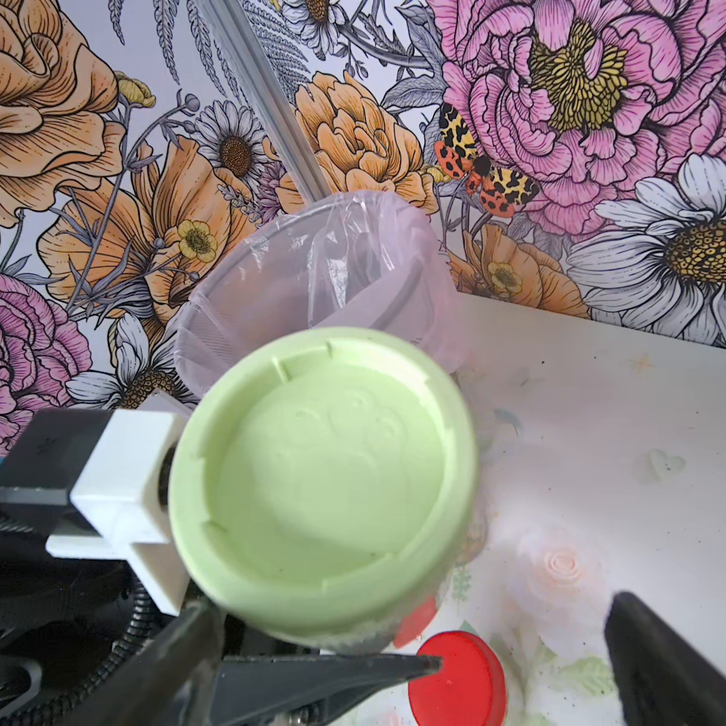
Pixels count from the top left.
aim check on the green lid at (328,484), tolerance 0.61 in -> no
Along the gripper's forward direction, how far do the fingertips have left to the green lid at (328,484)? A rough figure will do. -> Looks like 2 cm.
